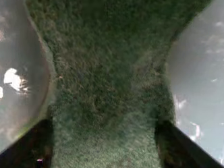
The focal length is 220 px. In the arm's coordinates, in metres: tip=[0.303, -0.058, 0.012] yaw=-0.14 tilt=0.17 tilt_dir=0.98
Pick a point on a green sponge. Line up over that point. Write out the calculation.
Green sponge: at (111, 33)
Where the gripper would land: (103, 127)
Gap right in the picture ~ 0.003 m
Gap up in the picture ~ 0.043 m
Picture right, in the arm's axes = (cos(yaw), sin(yaw)) = (cos(-0.14), sin(-0.14)) = (0.990, -0.140)
Picture up, in the arm's axes = (-sin(yaw), cos(yaw)) = (0.140, 0.990)
Move = gap right * picture right + gap up * picture up = 0.003 * (0.990, -0.140) + 0.043 * (0.140, 0.990) = (0.009, 0.042) m
New position = tip + move = (0.303, -0.058) + (0.009, 0.042) = (0.312, -0.016) m
Distance to move = sqrt(0.009**2 + 0.042**2) = 0.043 m
Lined up before moving (within 0.02 m)? 0.043 >= 0.02, so no
